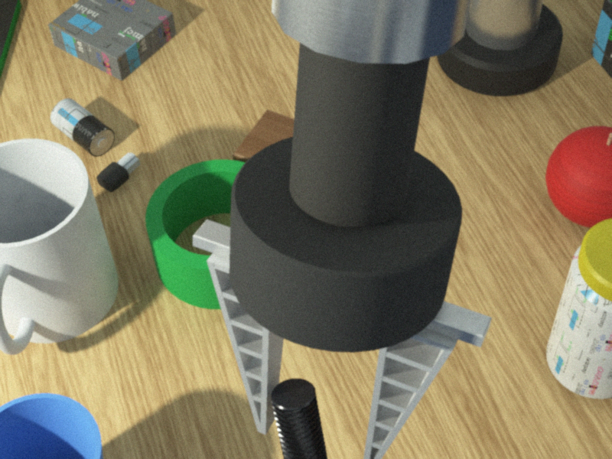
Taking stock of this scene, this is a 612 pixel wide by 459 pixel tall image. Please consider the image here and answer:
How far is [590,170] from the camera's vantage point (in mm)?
700

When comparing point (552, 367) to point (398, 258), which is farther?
point (552, 367)

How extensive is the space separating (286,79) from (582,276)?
35.8 centimetres

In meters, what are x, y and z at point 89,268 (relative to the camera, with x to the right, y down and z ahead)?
(-0.143, 0.026, 0.670)

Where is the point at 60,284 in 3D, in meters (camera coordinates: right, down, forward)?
(-0.159, 0.036, 0.657)

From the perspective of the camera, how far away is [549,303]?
27.90 inches

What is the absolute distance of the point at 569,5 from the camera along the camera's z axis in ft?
2.970

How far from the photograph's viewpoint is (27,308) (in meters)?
0.667

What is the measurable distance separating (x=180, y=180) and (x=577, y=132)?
0.939 ft

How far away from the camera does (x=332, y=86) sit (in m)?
0.308

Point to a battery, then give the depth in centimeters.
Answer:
(83, 127), 79.5 centimeters

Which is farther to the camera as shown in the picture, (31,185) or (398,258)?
(31,185)

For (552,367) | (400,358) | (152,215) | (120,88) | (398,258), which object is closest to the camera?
(398,258)

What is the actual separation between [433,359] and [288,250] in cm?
8.3

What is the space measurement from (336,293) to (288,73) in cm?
55.3

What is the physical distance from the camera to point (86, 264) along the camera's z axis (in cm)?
66.5

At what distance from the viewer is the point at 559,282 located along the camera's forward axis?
719mm

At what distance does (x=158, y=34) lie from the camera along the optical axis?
87.4cm
